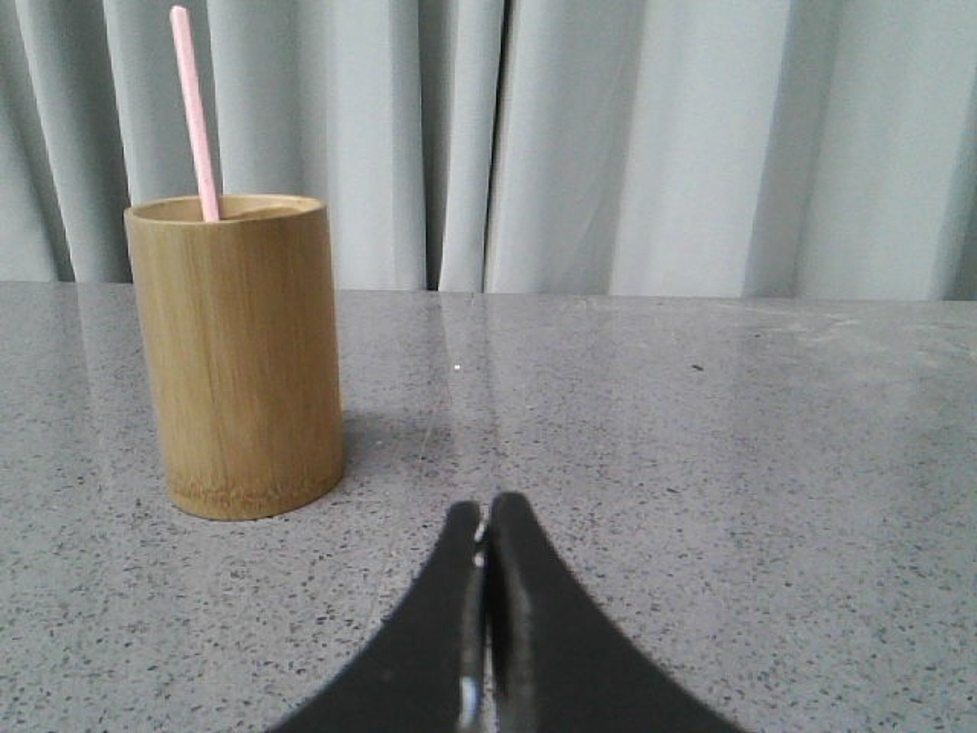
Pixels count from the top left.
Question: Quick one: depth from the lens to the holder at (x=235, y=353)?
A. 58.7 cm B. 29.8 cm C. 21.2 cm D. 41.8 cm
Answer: B

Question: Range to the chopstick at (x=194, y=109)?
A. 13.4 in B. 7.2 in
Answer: A

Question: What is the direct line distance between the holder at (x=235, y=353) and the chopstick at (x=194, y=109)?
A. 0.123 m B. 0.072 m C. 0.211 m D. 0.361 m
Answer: A

